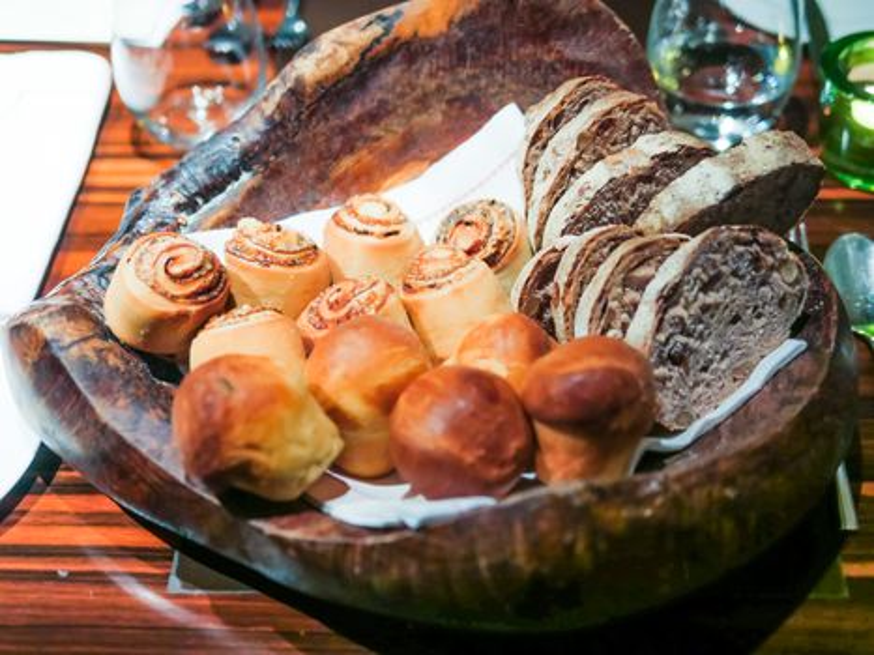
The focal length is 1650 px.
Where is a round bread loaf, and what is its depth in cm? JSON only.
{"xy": [588, 408], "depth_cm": 71.3}
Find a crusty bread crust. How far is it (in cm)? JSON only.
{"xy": [740, 188], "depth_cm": 82.2}
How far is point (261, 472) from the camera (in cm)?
71.4
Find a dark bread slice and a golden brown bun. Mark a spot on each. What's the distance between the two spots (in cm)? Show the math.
Dark bread slice: pixel (715, 317), depth ≈ 78.6 cm
Golden brown bun: pixel (251, 429), depth ≈ 71.3 cm
Difference across the image ≈ 21.9 cm
Depth difference = 78.6 − 71.3 = 7.3 cm
Distance = √(difference across the image² + depth difference²) = √(21.9² + 7.3²) = 23.1 cm
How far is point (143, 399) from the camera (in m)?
0.777
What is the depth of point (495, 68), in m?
0.996
